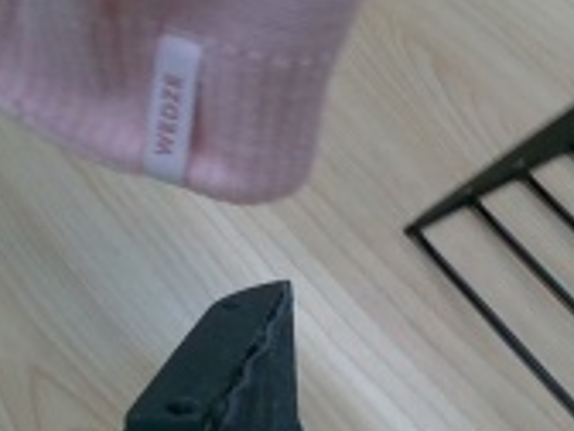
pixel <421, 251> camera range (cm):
30.7
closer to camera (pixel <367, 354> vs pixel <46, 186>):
pixel <367, 354>
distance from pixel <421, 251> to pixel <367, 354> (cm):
5.4
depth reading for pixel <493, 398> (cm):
26.2
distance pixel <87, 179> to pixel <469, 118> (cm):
17.5
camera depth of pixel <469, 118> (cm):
35.6
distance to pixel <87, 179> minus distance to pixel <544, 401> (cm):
7.9
